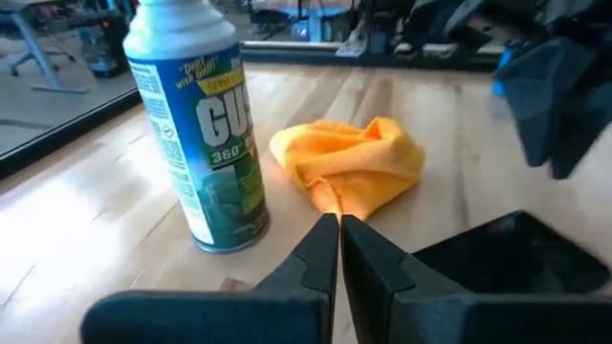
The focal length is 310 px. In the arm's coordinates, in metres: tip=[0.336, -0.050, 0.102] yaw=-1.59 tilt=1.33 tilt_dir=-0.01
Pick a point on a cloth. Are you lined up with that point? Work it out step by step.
Cloth: pixel (349, 162)
Going straight down, the gripper lands: below the image
Offset right in the image: about 0.020 m
Offset up in the image: about 0.135 m
Image right, in the arm's axes = (cos(yaw), sin(yaw)) = (cos(-1.59), sin(-1.59)) = (-0.019, -1.000)
Image up, in the arm's axes = (-sin(yaw), cos(yaw)) = (1.000, -0.019)
Move = offset right * image right + offset up * image up = 0.020 * (-0.019, -1.000) + 0.135 * (1.000, -0.019) = (0.135, -0.023) m
New position = tip + move = (0.336, -0.050) + (0.135, -0.023) = (0.471, -0.073) m
Distance to move = sqrt(0.135^2 + (-0.023)^2) = 0.137 m
Lined up (within 0.02 m)? 0.137 >= 0.02, so no
